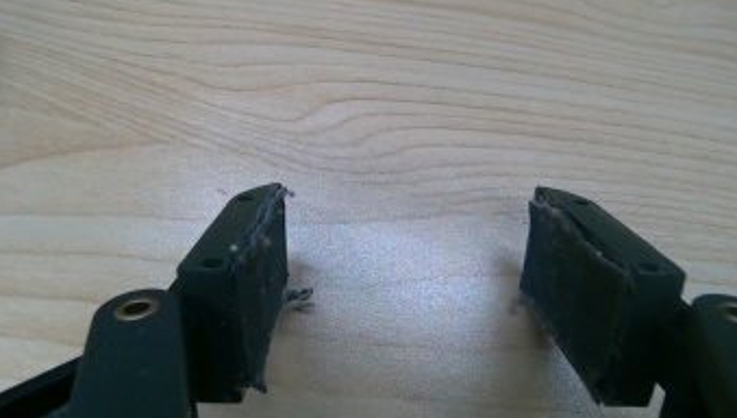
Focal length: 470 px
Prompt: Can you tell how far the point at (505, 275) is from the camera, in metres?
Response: About 0.11 metres from the camera.

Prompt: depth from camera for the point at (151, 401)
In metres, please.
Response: Around 0.05 metres.

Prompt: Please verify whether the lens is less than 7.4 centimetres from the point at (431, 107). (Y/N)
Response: N

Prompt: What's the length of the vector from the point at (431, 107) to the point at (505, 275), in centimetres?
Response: Close to 5 centimetres.

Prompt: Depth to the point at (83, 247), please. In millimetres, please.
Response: The camera is 110 millimetres from the point at (83, 247).

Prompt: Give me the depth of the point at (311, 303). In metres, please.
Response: Approximately 0.10 metres.

